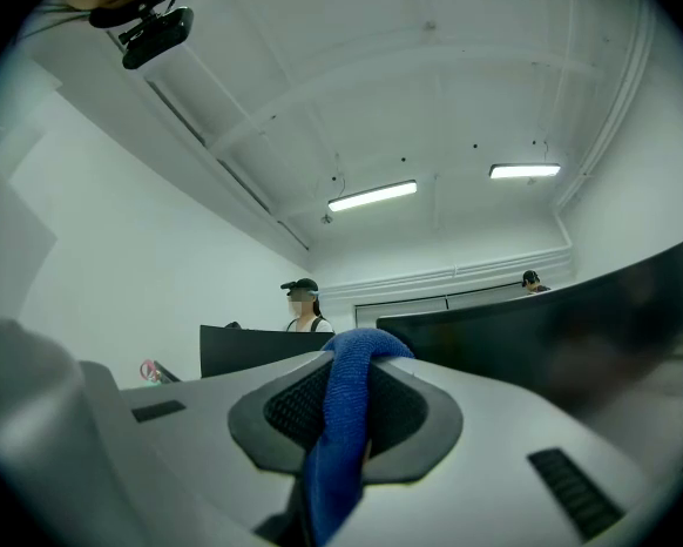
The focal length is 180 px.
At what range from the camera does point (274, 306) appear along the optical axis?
2529mm

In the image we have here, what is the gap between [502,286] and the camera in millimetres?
2534

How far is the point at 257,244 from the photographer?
2.460 meters

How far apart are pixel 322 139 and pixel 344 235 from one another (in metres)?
2.033

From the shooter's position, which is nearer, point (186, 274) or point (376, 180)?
point (186, 274)

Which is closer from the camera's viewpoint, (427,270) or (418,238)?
(427,270)

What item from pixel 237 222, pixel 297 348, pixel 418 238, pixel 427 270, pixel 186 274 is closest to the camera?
pixel 297 348

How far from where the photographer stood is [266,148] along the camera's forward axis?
2034 millimetres

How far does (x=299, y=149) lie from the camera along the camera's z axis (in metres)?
2.063

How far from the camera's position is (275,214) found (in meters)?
2.964

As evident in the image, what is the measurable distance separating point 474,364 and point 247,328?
7.748ft

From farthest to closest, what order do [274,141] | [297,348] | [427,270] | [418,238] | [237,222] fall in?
[418,238]
[427,270]
[237,222]
[274,141]
[297,348]

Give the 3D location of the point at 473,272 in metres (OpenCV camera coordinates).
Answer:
(2.069, 0.004, 2.385)

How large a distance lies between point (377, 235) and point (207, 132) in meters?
3.267

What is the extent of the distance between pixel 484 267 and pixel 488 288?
2.205 ft

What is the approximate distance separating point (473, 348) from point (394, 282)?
2.852 meters

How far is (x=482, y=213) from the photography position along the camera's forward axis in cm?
261.2

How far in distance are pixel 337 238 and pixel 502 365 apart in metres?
3.768

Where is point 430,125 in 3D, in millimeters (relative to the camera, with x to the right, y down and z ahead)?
(1087, -1844, 1646)

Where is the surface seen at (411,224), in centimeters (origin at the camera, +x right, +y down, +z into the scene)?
(132.5, -92.4, 315.1)

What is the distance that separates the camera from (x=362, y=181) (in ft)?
8.152

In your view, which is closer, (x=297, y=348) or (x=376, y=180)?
(x=297, y=348)

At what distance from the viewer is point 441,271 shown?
8.311 feet
